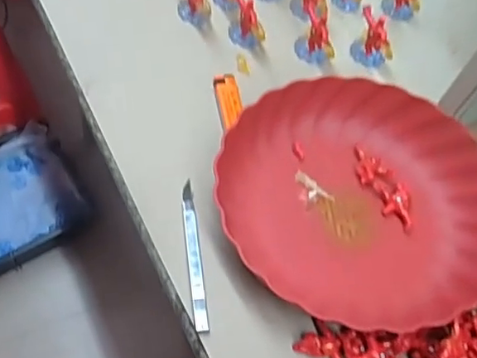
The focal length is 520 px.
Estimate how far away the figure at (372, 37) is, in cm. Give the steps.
Edge pixels: (370, 6), (370, 68)
Actual span ≈ 6.6 cm
Span in the image = 68 − 6 = 62 px
Distance = focal length × actual span / span in the image = 520 × 6.6 / 62 = 55.4 cm
